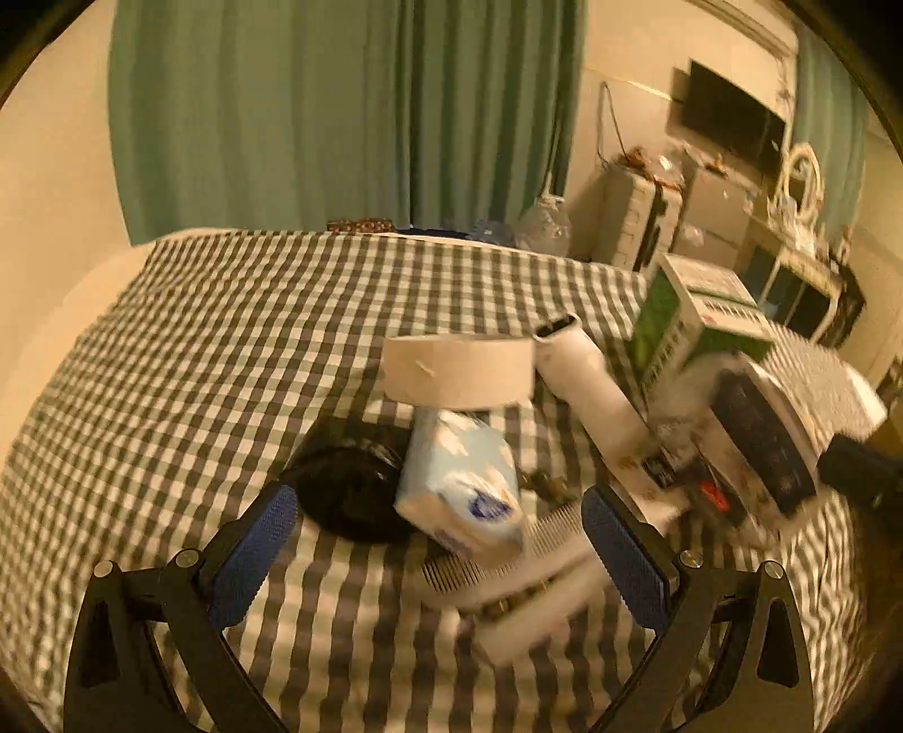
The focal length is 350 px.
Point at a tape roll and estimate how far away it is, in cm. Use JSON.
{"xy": [457, 370], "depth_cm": 14.6}
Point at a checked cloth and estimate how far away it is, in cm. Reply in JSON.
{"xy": [226, 350], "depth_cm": 23.3}
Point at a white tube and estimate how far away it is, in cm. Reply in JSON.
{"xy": [587, 384], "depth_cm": 19.2}
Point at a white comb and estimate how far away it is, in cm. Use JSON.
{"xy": [516, 572], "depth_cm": 14.3}
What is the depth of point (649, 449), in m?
0.173
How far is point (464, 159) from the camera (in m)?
1.545
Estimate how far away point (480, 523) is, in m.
0.109
